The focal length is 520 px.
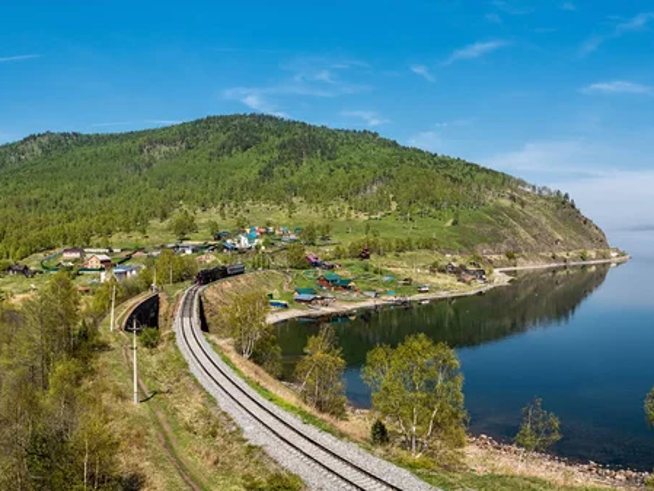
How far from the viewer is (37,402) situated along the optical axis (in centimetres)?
3761

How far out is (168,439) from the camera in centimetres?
4141

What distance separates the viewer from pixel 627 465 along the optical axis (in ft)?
183

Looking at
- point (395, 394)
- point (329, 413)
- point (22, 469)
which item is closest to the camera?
point (22, 469)

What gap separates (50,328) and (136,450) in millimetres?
22620

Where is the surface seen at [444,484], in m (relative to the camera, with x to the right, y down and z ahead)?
(6.93, 14.00, 29.84)

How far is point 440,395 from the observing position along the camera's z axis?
44898 millimetres

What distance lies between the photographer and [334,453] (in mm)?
34735

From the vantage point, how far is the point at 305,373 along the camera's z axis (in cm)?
6680

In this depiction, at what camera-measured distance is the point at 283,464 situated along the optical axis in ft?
113

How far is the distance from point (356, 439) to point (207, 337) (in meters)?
45.8

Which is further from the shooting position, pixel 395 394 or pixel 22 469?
pixel 395 394

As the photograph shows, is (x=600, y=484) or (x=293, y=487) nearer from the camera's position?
(x=293, y=487)

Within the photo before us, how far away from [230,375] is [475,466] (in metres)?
26.7

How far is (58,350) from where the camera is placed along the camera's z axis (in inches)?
2208

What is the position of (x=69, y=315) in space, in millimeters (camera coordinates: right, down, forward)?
(-28221, 7703, 58211)

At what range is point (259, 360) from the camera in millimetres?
79397

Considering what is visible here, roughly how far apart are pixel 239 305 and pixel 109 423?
118 ft

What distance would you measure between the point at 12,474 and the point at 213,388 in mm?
24535

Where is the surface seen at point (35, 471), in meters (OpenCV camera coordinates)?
(-15.48, 12.05, 28.35)

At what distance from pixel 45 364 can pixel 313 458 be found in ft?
112

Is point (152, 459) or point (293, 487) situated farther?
point (152, 459)

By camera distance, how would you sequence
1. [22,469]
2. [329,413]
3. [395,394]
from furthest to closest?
1. [329,413]
2. [395,394]
3. [22,469]
